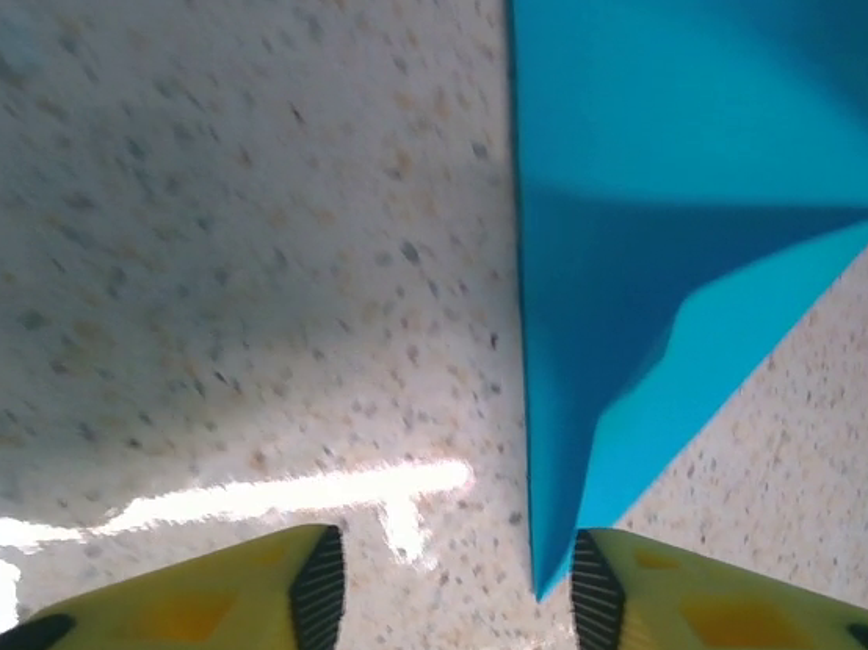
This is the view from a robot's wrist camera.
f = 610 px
the turquoise sheet located at (716, 104) L/R of the fingertips:
right
gripper advance to level with the turquoise sheet located at (716, 104):
0.078 m
wrist-cam vertical offset from the tool axis to the turquoise sheet located at (716, 104):
up 0.056 m
